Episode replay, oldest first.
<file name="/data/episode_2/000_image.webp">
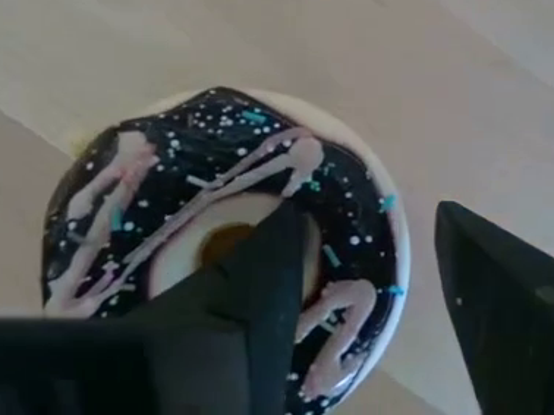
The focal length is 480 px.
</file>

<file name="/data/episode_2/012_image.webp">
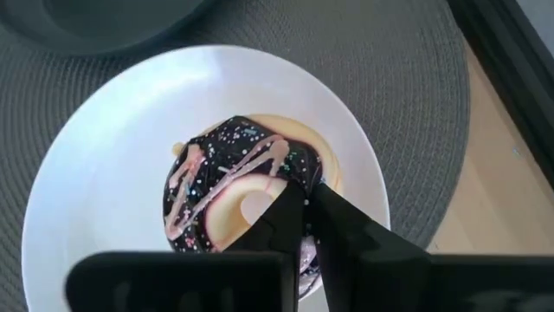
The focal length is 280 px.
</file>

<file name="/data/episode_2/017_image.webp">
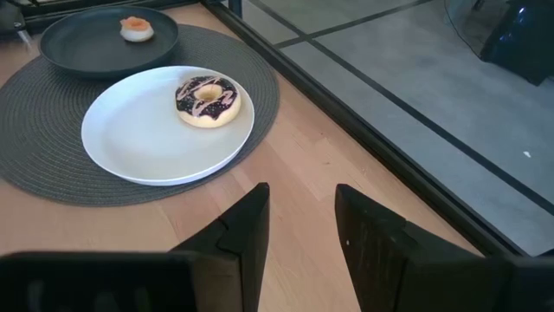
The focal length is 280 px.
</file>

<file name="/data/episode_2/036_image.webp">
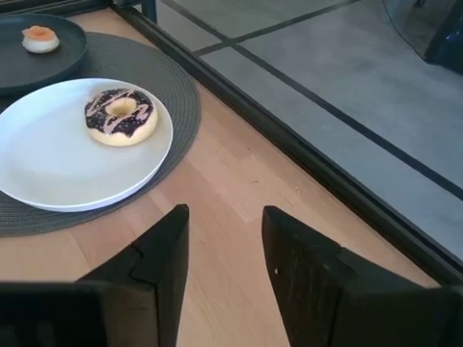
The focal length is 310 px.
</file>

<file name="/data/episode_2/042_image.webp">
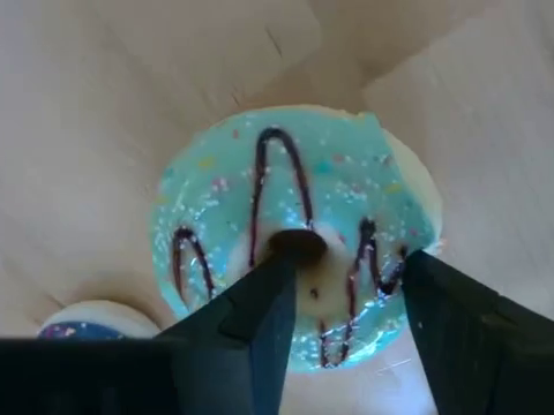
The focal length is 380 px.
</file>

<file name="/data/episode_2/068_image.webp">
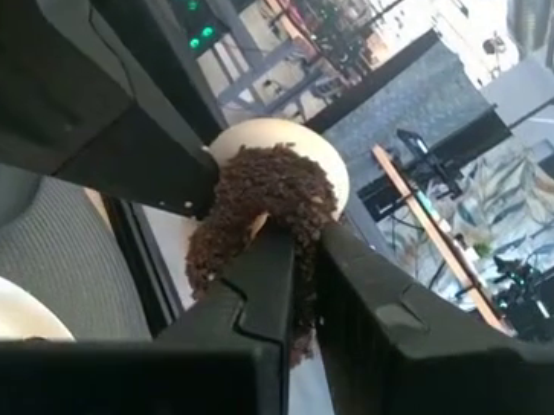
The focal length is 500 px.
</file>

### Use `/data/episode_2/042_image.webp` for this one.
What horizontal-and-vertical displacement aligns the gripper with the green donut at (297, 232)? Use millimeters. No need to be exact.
Shift it 17 mm to the left and 17 mm up.

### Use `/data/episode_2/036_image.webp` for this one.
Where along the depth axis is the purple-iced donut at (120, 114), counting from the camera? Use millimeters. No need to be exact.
349 mm.

